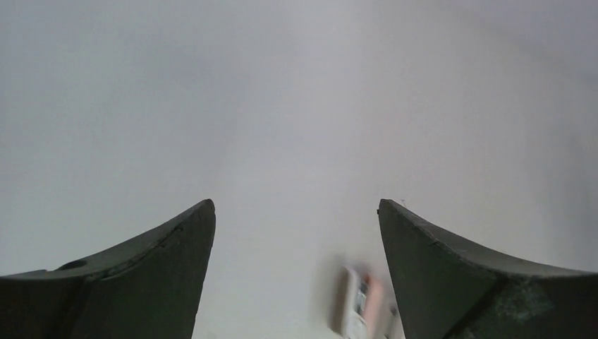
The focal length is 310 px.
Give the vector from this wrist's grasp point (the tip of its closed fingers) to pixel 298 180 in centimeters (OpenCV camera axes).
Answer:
(-0.1, -0.9, 16.2)

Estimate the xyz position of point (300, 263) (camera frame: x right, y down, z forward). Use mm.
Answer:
(-1, 88, 293)

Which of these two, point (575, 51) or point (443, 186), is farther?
point (575, 51)

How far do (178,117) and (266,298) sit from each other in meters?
0.183

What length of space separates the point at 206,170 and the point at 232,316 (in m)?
0.130

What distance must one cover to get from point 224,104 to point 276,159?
0.245 ft

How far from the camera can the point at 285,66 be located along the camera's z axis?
0.337 meters

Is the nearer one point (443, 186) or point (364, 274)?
point (364, 274)

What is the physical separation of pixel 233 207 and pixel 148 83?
13.7 centimetres

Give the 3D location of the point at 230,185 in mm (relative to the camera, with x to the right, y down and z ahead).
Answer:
(-66, 12, 284)

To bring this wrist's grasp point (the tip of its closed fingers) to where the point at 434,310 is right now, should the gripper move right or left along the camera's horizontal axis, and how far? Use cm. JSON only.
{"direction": "right", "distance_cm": 4.2}

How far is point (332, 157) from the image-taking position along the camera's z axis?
1.094ft

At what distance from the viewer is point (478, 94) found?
1.500 ft

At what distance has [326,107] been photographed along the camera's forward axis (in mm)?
346

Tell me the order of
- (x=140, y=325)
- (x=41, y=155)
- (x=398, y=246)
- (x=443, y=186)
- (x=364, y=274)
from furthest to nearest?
1. (x=443, y=186)
2. (x=364, y=274)
3. (x=41, y=155)
4. (x=398, y=246)
5. (x=140, y=325)

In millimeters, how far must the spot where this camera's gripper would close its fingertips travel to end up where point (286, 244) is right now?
152

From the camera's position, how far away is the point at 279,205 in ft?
0.977

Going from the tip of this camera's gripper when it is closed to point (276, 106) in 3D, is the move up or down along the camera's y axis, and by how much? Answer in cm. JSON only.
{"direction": "up", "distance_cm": 8.7}

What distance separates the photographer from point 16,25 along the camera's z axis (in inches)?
9.71

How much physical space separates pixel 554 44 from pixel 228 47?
611 mm

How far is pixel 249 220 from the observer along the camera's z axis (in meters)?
0.284

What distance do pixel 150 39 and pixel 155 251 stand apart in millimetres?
268

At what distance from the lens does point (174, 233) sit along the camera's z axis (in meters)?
0.102

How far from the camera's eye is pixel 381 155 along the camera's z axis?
360 millimetres

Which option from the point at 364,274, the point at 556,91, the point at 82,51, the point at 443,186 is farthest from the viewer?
the point at 556,91

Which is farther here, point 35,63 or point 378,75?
point 378,75

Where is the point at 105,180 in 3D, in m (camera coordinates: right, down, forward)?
(-0.160, 0.007, 0.246)
